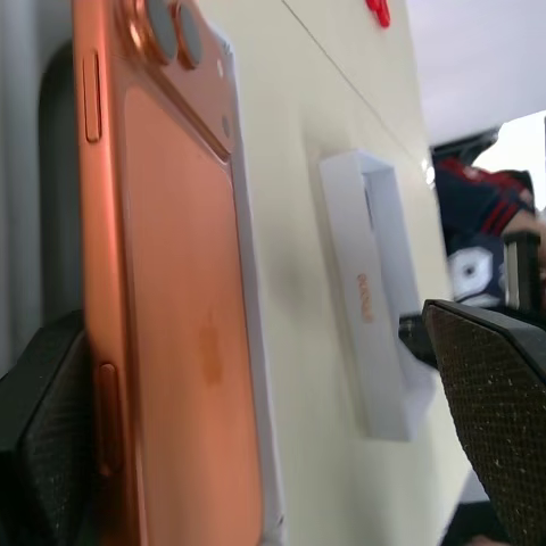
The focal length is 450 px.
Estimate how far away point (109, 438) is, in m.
0.074
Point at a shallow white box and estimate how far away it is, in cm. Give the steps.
Pixel: (363, 198)
Opposite edges: (354, 150), (408, 440)
Span in pixels = sqrt((408 - 354)^2 + (440 - 150)^2) = 295 px
Real span ≈ 19.3 cm
Depth = focal length * real span / span in pixels = 450 * 19.3 / 295 = 29.4 cm
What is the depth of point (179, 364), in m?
0.094
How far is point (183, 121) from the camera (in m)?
0.117
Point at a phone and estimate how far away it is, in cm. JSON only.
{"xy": [163, 283], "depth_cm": 9.2}
